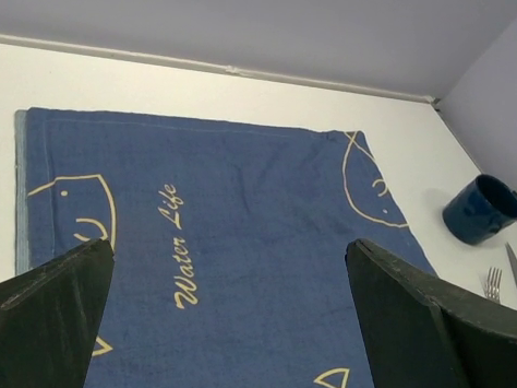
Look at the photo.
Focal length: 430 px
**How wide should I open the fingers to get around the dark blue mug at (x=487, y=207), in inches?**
3.3

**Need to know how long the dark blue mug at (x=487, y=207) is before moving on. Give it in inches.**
4.7

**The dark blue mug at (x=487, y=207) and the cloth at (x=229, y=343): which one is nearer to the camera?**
cloth

